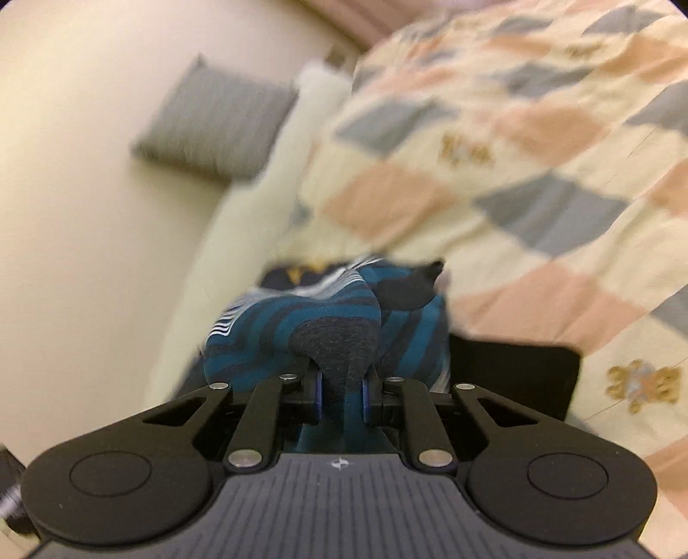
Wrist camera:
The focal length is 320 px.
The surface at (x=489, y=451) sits 0.057 m from the camera.
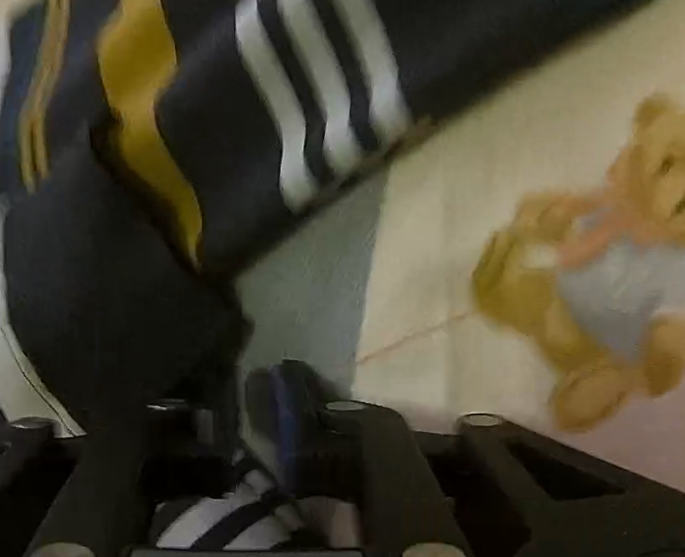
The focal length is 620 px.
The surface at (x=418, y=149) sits 0.141 m from the camera.
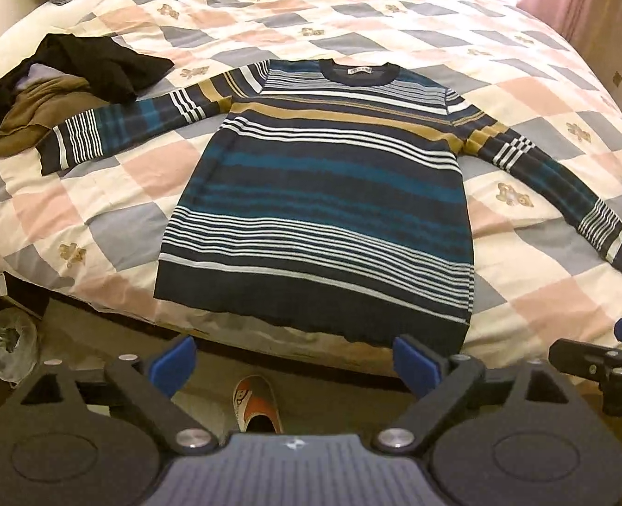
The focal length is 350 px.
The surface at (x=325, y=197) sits 0.506 m from the camera.
